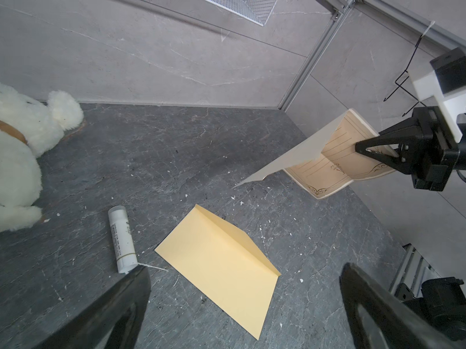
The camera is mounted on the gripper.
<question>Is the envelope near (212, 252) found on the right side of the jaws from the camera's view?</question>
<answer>No</answer>
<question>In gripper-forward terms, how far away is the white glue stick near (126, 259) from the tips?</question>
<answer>14 centimeters</answer>
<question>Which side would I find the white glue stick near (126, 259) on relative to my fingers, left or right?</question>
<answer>Left</answer>
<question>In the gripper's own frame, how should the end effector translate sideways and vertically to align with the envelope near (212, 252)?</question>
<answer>6 centimeters left; 22 centimeters down</answer>
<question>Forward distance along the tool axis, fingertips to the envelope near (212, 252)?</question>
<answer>20 centimeters</answer>
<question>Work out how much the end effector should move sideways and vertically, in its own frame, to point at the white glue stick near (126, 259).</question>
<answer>17 centimeters left; 16 centimeters down</answer>
